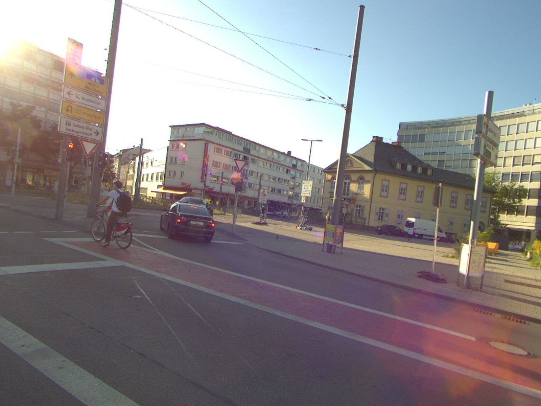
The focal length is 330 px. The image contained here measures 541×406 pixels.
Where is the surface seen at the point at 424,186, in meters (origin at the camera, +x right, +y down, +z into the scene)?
(24.87, -2.59, 54.71)

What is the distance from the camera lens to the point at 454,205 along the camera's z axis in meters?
56.8

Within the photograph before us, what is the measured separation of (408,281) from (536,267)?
15137mm

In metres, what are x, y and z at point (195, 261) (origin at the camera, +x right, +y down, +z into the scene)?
(-2.00, 1.50, 8.79)

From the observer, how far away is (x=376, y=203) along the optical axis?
51521 millimetres

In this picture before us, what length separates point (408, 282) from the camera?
391 inches

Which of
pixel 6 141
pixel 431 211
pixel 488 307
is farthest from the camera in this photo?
pixel 431 211

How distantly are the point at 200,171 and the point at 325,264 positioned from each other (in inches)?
2226

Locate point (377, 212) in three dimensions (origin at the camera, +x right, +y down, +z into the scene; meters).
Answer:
(16.41, 1.39, 51.55)

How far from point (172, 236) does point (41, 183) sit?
4860 cm

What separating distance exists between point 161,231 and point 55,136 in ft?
133

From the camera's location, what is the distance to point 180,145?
68.9 meters

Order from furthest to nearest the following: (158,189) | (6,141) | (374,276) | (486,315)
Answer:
(158,189)
(6,141)
(374,276)
(486,315)

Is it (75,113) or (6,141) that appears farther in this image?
(6,141)

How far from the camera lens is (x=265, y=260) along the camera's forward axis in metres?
10.8

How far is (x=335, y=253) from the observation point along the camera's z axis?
15.2m

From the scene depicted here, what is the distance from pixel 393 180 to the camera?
172 feet

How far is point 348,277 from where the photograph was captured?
9927 mm

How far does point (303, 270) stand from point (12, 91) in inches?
2127

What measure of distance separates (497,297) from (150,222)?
16659 mm

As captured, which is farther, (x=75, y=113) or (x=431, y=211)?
(x=431, y=211)

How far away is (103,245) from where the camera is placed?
8.89m

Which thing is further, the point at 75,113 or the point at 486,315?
the point at 75,113
